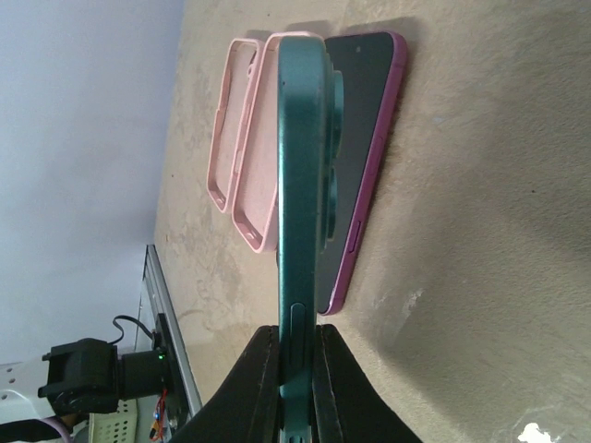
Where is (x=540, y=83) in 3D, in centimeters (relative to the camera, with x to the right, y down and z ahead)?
(7.8, -4.3, 11.4)

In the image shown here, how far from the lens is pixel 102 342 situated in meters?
0.492

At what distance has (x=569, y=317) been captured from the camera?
10.4cm

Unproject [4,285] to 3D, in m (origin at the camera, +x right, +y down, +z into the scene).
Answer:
(-0.553, 0.125, 0.678)

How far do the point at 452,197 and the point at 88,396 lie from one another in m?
0.493

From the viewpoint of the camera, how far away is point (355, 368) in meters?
0.067

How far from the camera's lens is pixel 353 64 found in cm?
17.9

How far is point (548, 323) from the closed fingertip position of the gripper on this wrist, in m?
0.077

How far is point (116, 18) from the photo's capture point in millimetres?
582

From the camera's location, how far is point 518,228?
0.118m

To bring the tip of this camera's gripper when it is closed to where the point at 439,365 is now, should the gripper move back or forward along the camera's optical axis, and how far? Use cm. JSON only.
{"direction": "forward", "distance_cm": 4.5}

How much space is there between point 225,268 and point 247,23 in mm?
231

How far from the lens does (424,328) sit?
0.486 feet

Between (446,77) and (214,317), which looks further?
(214,317)

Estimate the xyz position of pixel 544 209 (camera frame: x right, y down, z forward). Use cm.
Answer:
(7.7, -0.3, 11.1)

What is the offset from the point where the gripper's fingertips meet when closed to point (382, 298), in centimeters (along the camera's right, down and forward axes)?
(4.0, 0.4, 7.4)

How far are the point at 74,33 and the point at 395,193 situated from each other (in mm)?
631

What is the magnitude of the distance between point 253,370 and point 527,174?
4.14 inches

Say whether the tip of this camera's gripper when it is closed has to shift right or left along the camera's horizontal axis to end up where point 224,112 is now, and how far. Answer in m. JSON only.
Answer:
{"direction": "left", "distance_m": 0.072}

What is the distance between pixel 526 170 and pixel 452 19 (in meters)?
0.070

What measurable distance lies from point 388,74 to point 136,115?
1.997 feet

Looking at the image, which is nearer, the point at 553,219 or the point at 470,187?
the point at 553,219

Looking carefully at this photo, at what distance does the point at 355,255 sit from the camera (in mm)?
184

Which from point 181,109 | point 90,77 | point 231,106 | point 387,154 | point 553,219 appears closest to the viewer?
point 553,219

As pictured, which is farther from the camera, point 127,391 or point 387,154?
point 127,391

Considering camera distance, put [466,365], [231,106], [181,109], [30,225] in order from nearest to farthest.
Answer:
[466,365] → [231,106] → [181,109] → [30,225]

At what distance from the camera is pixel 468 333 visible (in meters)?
0.131
